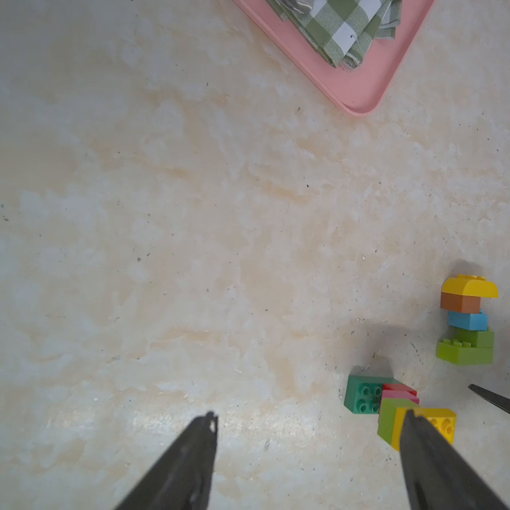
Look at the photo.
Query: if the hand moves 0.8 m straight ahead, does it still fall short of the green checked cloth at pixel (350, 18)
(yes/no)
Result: No.
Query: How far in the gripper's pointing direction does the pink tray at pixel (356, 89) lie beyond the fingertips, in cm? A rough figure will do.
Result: 30 cm.
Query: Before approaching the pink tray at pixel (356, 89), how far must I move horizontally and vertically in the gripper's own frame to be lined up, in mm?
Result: Right by 58 mm / up by 86 mm.
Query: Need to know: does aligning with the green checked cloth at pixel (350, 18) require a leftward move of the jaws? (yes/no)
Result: No.
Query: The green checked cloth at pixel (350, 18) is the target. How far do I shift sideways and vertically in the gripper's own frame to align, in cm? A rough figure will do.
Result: Right by 5 cm / up by 14 cm.
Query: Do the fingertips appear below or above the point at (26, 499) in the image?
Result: Above.
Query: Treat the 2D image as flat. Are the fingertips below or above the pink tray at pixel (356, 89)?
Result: Below.
